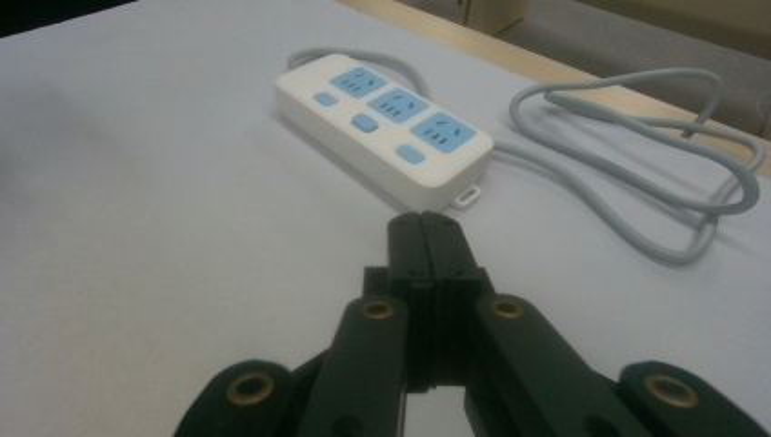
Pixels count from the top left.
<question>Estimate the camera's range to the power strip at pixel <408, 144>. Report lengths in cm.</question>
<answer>25.6 cm</answer>
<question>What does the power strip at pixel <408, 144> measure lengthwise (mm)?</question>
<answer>172 mm</answer>
